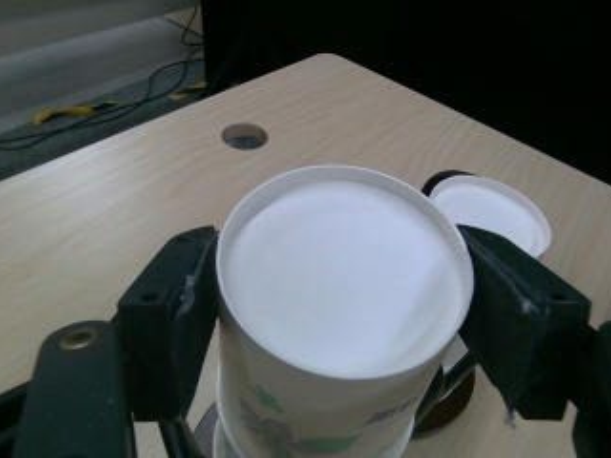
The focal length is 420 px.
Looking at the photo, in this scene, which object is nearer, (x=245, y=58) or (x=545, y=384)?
(x=545, y=384)

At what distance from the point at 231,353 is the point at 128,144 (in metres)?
0.377

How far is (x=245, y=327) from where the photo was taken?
0.245 ft

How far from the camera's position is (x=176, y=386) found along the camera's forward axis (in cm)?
7.0

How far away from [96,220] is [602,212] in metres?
0.487

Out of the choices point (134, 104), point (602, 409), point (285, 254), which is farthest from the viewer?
point (134, 104)

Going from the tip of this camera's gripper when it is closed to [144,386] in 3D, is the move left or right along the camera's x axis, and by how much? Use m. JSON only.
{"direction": "left", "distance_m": 0.034}

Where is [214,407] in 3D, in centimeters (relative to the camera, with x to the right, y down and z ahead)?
(-5.3, 10.3, 23.8)

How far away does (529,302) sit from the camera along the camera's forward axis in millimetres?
72

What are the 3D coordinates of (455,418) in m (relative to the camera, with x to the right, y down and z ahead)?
(0.094, 0.120, 0.262)

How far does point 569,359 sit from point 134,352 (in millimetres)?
73

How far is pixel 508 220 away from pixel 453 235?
11.4 centimetres

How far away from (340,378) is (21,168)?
1.541 m

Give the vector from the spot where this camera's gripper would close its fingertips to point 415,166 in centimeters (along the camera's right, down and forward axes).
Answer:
(11.0, -7.3, 33.0)

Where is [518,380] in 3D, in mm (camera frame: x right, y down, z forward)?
(38, 27, 74)

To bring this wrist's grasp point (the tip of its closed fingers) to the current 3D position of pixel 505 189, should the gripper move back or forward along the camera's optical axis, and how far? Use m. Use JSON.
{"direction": "forward", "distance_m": 0.085}

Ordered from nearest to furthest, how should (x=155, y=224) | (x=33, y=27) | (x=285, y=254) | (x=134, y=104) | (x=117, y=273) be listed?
1. (x=285, y=254)
2. (x=117, y=273)
3. (x=155, y=224)
4. (x=33, y=27)
5. (x=134, y=104)

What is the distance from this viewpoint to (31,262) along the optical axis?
0.981 ft

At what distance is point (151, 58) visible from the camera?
1.801m

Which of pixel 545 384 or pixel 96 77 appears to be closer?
pixel 545 384

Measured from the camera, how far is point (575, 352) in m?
0.069

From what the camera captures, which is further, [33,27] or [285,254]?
[33,27]

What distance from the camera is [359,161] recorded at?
1.436 feet

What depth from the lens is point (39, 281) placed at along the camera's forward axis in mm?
288

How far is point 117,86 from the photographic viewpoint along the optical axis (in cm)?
169.0

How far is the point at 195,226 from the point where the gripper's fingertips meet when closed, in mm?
251

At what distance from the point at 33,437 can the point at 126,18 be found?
1791mm
